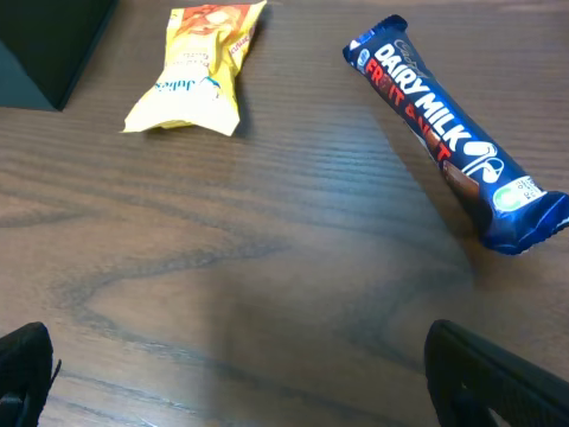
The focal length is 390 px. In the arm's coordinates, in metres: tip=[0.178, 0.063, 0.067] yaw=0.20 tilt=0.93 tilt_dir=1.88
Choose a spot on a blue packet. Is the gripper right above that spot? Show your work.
Blue packet: pixel (518, 214)
Going straight down, the gripper lands at: (257, 380)
Offset right in the image ~ 0.110 m
Offset up in the image ~ 0.059 m
Image right, in the arm's axes = (cos(yaw), sin(yaw)) = (cos(0.20), sin(0.20)) = (0.980, 0.199)
Image up, in the arm's axes = (-sin(yaw), cos(yaw)) = (-0.199, 0.980)
Move = offset right * image right + offset up * image up = 0.110 * (0.980, 0.199) + 0.059 * (-0.199, 0.980) = (0.096, 0.080) m
Goal = tip + move = (0.178, 0.063) + (0.096, 0.080) = (0.274, 0.143) m
Distance to move = sqrt(0.096**2 + 0.080**2) = 0.125 m
Lined up (within 0.02 m)? 0.125 >= 0.02, so no
